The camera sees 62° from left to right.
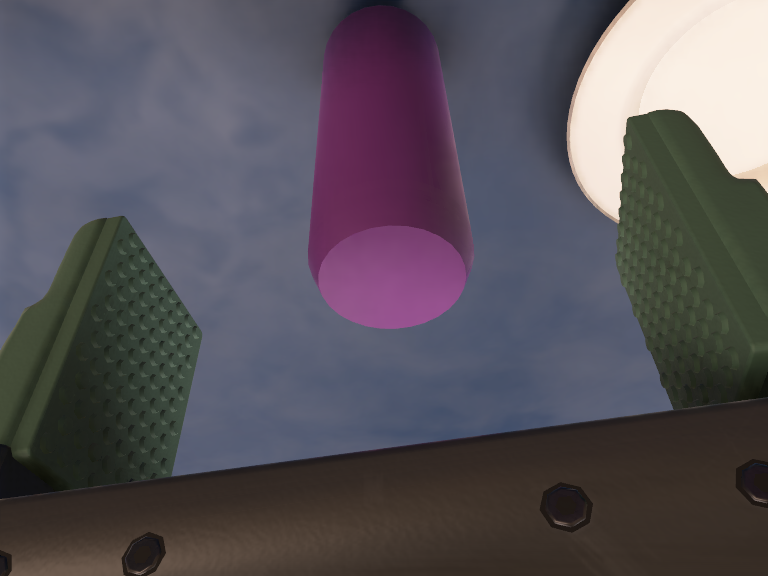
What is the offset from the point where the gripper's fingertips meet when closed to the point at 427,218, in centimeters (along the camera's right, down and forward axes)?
(0.8, -0.3, -1.4)

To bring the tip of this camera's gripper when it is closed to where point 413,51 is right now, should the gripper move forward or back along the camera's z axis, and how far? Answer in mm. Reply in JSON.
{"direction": "forward", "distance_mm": 29}

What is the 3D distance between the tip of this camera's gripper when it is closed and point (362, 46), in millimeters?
59

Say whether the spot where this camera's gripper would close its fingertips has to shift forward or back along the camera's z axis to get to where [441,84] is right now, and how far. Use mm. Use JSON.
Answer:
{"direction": "forward", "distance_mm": 31}

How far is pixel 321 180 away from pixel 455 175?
0.028 meters

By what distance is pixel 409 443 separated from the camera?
13.87 inches

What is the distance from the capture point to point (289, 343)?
28.5 cm

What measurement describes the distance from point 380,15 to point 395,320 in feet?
0.289

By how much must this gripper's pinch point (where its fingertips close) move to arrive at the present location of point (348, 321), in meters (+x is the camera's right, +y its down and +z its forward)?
(-0.015, 0.024, 0.144)

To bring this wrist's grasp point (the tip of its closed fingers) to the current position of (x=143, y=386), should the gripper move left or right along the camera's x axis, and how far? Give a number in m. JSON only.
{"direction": "left", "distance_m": 0.045}

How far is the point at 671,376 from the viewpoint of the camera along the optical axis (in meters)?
0.108

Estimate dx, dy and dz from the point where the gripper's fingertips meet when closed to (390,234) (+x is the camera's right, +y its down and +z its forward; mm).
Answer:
(1, 0, -14)

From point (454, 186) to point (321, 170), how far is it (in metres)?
0.029

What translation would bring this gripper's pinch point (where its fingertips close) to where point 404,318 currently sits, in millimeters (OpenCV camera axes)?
(5, 16, 3)

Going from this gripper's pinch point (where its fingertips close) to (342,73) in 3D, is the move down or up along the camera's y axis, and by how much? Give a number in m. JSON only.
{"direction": "up", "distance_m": 0.043}

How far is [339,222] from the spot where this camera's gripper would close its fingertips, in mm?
15

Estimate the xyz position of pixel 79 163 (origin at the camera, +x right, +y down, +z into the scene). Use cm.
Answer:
(-10.2, -4.2, 21.3)

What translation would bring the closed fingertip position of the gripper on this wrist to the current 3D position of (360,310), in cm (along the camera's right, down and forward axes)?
(-0.5, 1.4, 0.1)

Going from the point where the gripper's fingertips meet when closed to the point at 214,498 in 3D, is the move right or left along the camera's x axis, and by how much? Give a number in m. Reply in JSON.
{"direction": "left", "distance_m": 0.018}

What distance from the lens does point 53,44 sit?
18.3 centimetres
